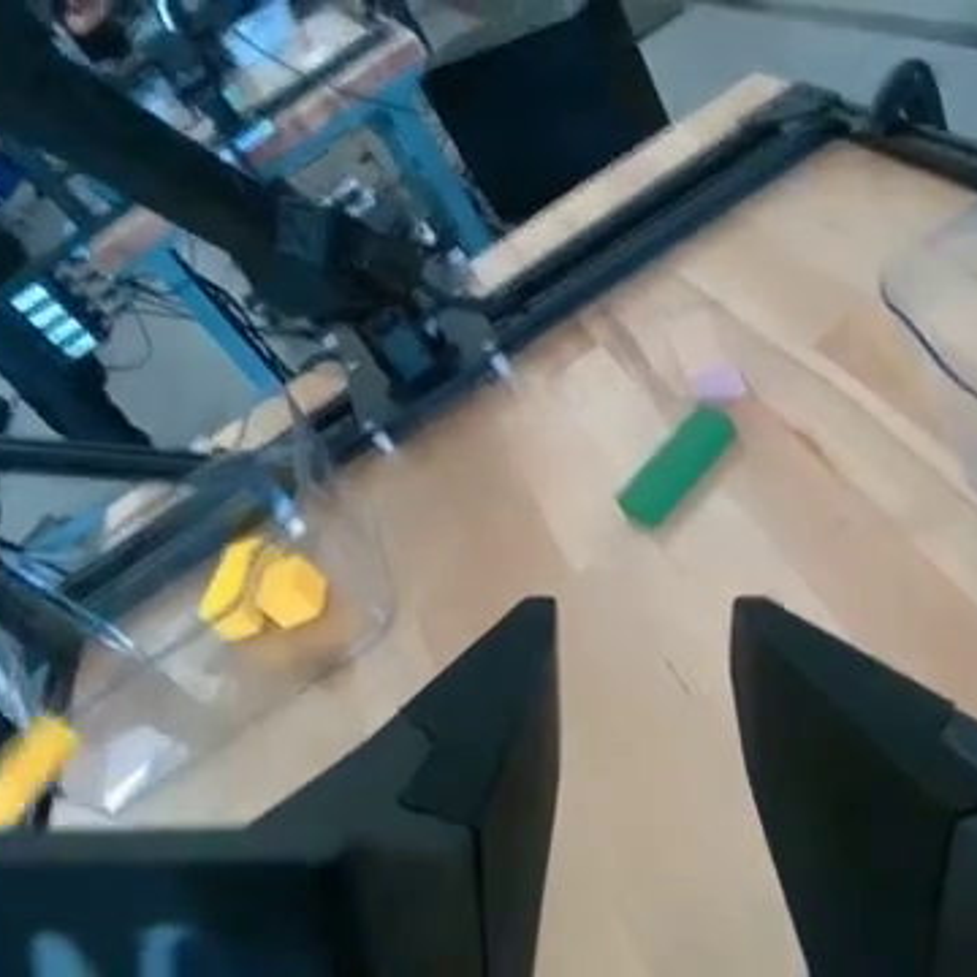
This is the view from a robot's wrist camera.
### Is it accurate to tell a viewer of this photo that the green block seen at (704, 438) sits on the right side of the yellow block seen at (291, 582)?
yes

### In a pixel editor, which arrow, right or left, would you hold to drag a marker placed on the yellow block seen at (291, 582) over to the green block seen at (704, 438)?
right

